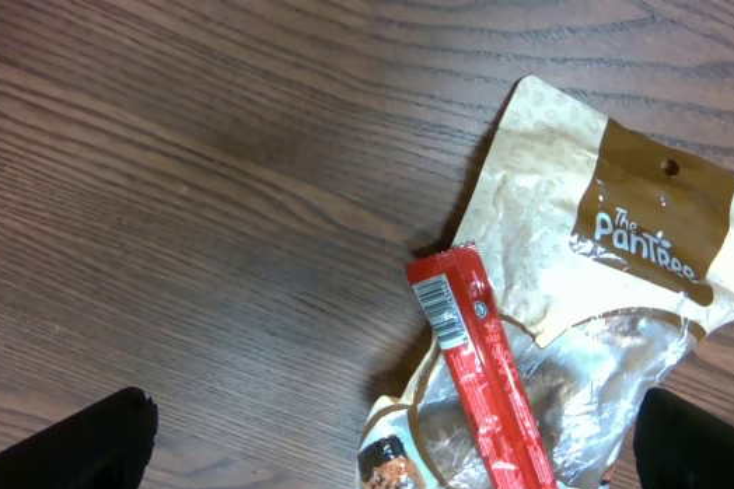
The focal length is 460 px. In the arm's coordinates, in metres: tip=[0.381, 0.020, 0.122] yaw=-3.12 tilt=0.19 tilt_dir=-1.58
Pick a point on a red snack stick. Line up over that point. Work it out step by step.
Red snack stick: pixel (448, 278)
Where the gripper would land: (383, 253)
Error right in the image ≈ 0.029 m
Error up in the image ≈ -0.006 m
Image right, in the arm's axes = (cos(yaw), sin(yaw)) = (cos(-3.12), sin(-3.12)) = (-1.000, -0.022)
Image up, in the arm's axes = (-sin(yaw), cos(yaw)) = (0.022, -1.000)
Move = error right * image right + error up * image up = 0.029 * (-1.000, -0.022) + (-0.006) * (0.022, -1.000) = (-0.029, 0.005) m
Target = tip + move = (0.381, 0.020) + (-0.029, 0.005) = (0.352, 0.025) m
Distance to move = sqrt((-0.029)^2 + 0.005^2) = 0.029 m
Already lined up (within 0.02 m)? 0.029 >= 0.02, so no
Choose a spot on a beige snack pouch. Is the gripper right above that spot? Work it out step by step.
Beige snack pouch: pixel (635, 245)
Where the gripper would land: (383, 253)
Error right in the image ≈ 0.107 m
Error up in the image ≈ 0.011 m
Image right, in the arm's axes = (cos(yaw), sin(yaw)) = (cos(-3.12), sin(-3.12)) = (-1.000, -0.022)
Image up, in the arm's axes = (-sin(yaw), cos(yaw)) = (0.022, -1.000)
Move = error right * image right + error up * image up = 0.107 * (-1.000, -0.022) + 0.011 * (0.022, -1.000) = (-0.107, -0.013) m
Target = tip + move = (0.381, 0.020) + (-0.107, -0.013) = (0.274, 0.007) m
Distance to move = sqrt((-0.107)^2 + (-0.013)^2) = 0.108 m
Lined up (within 0.02 m)? 0.108 >= 0.02, so no
